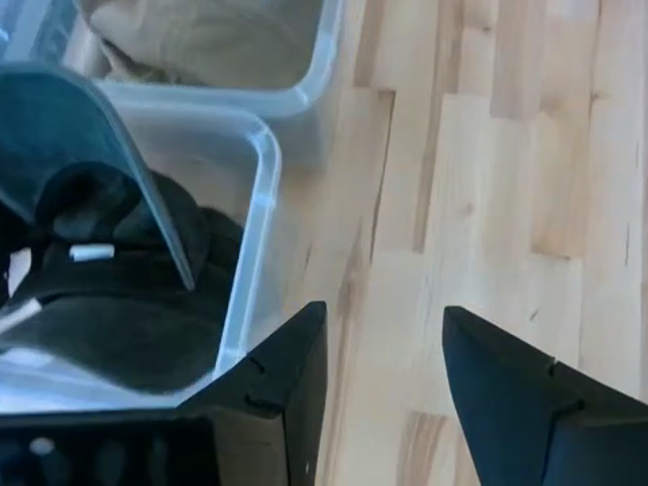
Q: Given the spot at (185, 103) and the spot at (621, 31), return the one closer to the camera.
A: spot at (185, 103)
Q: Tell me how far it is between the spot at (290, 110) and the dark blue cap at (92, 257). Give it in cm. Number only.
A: 18.2
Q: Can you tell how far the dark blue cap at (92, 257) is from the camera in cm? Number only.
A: 32.8
